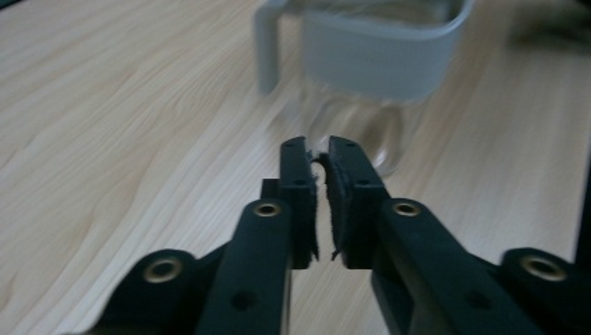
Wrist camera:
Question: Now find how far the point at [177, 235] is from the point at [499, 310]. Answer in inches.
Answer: I'd say 6.8 inches.

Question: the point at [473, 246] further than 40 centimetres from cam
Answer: no

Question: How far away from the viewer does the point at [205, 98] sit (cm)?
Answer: I'd say 25.4 centimetres.

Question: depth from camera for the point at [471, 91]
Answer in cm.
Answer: About 24.7 centimetres from the camera.

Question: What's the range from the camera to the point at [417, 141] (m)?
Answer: I'd say 0.218 metres.

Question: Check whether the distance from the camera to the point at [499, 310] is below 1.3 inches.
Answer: no

